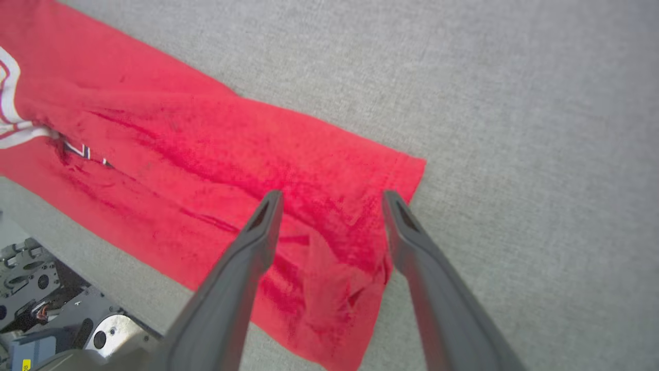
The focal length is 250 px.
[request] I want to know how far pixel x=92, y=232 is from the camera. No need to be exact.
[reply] about 0.20 metres
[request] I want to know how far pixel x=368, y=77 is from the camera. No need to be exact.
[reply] about 0.18 metres
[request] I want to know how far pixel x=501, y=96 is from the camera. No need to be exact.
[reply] about 0.17 metres
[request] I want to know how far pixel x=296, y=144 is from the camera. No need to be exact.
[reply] about 0.16 metres
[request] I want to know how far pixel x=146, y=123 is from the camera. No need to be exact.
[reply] about 0.18 metres
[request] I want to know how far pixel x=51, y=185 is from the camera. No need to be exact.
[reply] about 0.19 metres
